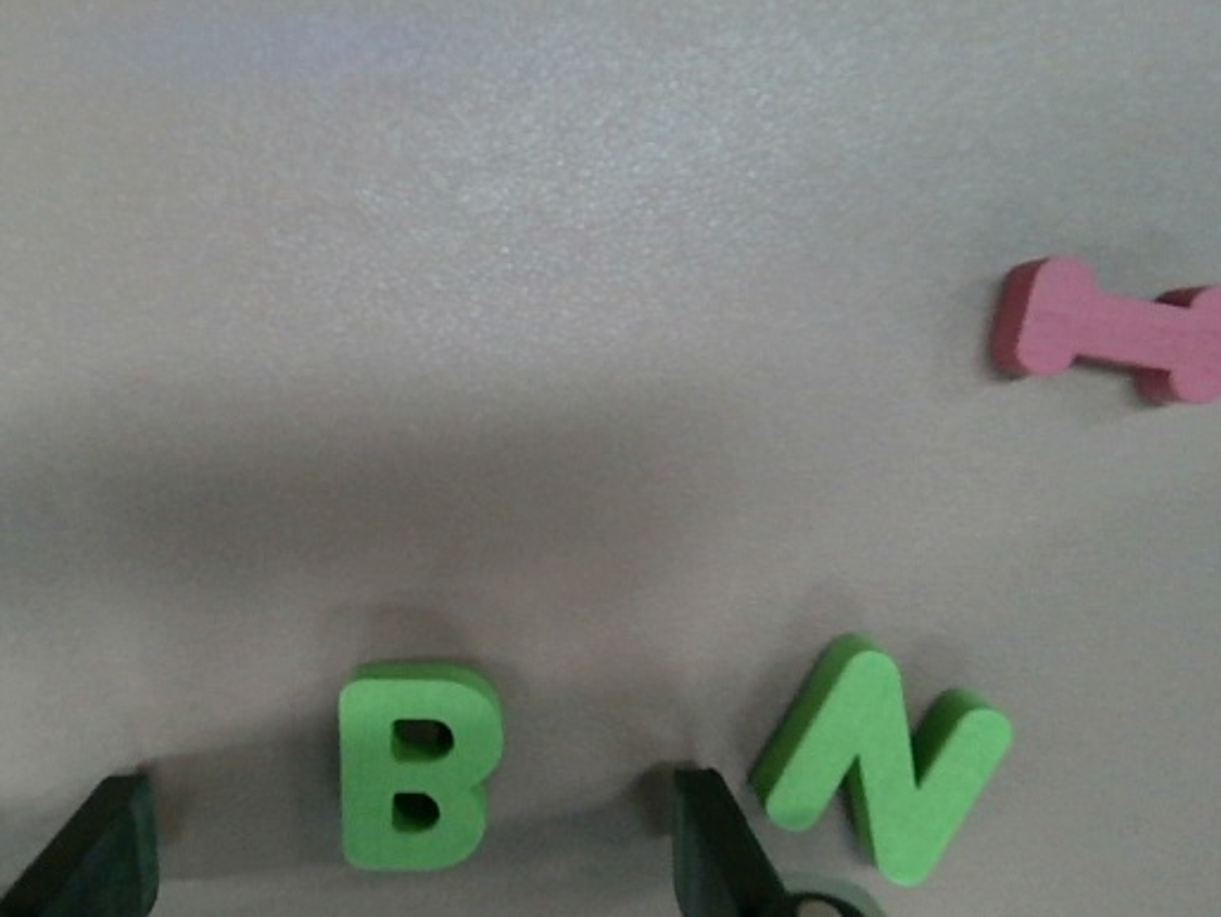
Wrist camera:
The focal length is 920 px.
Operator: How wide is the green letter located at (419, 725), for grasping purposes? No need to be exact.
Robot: approx. 2 cm
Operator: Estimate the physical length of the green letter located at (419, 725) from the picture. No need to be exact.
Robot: approx. 3 cm
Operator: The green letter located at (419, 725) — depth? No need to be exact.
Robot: approx. 15 cm
